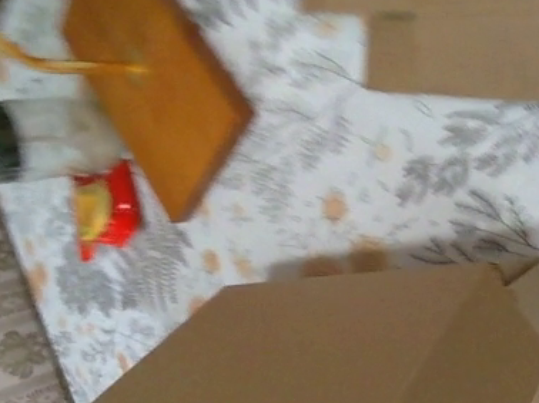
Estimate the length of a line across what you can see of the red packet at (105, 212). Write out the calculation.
Physical size ≈ 6.7 cm
Opposite edges: (96, 175), (114, 246)
Size in the image = √((114 − 96)² + (246 − 175)²) = 73 px
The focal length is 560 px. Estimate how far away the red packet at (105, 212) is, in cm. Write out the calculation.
Depth = focal length × physical size / size in the image = 560 × 6.7 / 73 = 51.4 cm
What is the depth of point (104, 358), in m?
0.617
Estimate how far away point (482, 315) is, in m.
0.206
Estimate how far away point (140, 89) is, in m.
0.412
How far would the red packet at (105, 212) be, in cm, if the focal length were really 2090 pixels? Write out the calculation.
Depth = focal length × physical size / size in the image = 2090 × 6.7 / 73 = 191.8 cm
